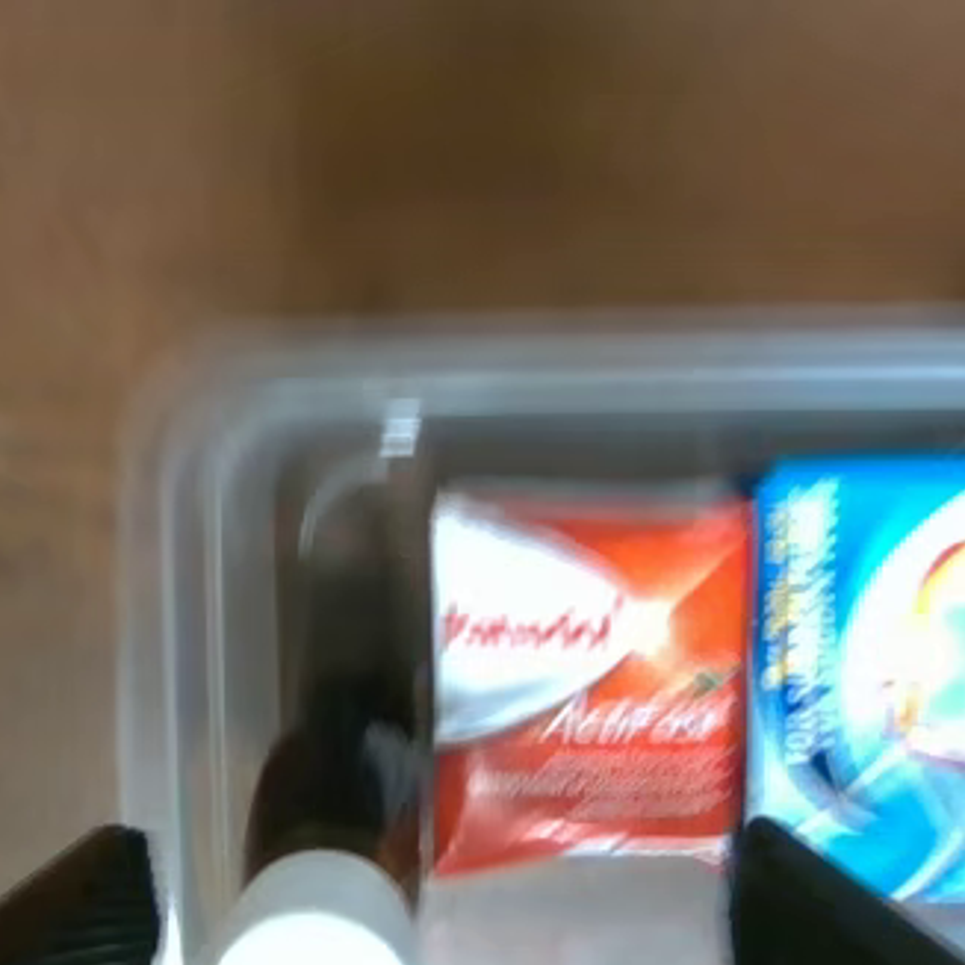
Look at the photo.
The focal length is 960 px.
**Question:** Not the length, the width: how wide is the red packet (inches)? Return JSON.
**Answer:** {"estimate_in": 2.7}

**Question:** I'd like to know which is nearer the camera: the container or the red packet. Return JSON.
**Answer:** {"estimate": "red packet"}

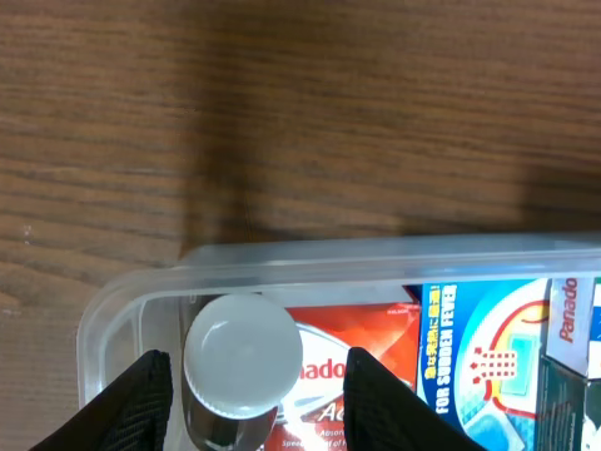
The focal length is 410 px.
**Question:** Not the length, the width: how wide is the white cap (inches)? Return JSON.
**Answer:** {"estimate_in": 1.1}

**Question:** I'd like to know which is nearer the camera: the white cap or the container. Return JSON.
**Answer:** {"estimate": "white cap"}

